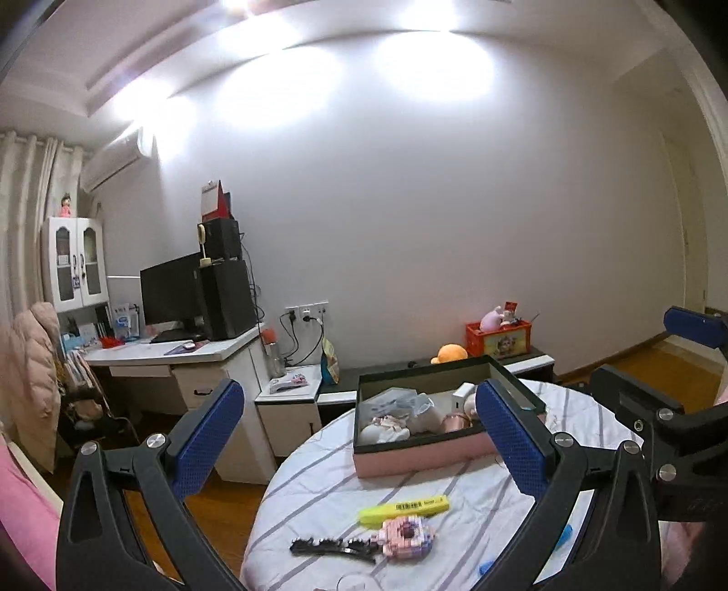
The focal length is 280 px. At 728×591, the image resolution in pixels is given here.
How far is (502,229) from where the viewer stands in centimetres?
141.6

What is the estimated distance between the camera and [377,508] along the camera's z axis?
25.3cm

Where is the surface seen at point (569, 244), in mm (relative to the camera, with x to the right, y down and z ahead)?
(1365, -352, 1400)

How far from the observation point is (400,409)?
403 millimetres

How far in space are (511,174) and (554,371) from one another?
1.307 meters

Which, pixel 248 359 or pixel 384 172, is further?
pixel 384 172

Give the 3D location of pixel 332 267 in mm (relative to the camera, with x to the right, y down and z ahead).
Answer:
(-133, -169, 1492)

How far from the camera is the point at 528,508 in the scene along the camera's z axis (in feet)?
0.664

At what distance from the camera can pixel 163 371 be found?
103.4 centimetres

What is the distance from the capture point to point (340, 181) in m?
1.423

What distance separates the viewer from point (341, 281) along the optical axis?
1.499m

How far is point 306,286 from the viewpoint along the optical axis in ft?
4.962

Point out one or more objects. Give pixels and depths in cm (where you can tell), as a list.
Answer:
- yellow highlighter [403, 508]: 24.8 cm
- knobbly pink brick-built ring [407, 537]
- black toothed hair clip [332, 547]

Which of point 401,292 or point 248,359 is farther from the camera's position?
point 401,292

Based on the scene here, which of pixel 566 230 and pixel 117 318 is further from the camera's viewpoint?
pixel 117 318

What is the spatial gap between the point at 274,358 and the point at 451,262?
1088mm

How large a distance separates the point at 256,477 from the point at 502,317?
147.5 centimetres

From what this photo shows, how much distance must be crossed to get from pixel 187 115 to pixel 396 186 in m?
1.586
